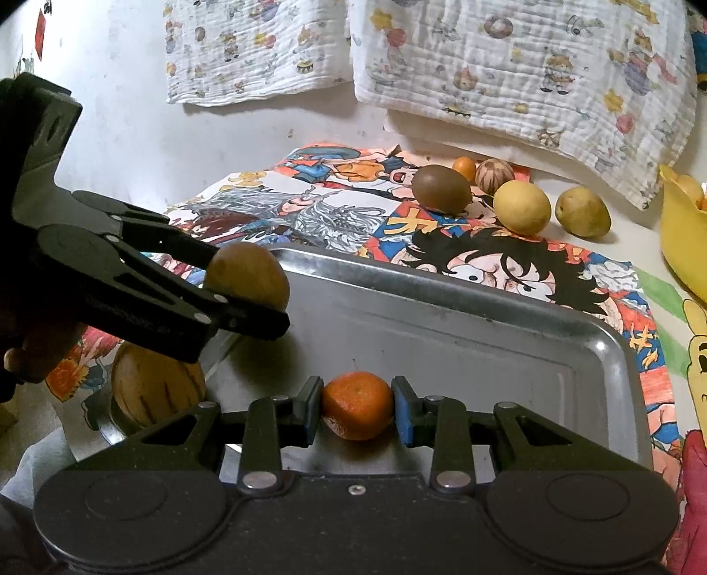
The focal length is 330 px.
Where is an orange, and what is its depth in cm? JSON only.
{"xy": [357, 410], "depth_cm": 13.7}
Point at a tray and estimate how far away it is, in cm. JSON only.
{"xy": [464, 310], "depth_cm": 22.0}
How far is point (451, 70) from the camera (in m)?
0.330
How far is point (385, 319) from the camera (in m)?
0.219
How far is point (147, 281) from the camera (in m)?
0.108
